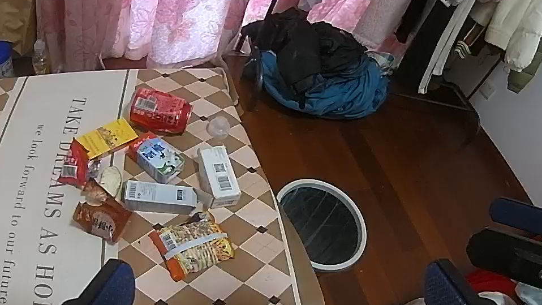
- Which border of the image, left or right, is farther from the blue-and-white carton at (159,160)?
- right
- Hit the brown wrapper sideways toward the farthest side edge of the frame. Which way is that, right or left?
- right
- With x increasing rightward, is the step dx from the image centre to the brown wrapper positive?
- no
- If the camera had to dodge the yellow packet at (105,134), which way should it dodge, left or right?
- right
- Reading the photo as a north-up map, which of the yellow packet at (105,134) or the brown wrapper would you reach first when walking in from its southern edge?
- the brown wrapper
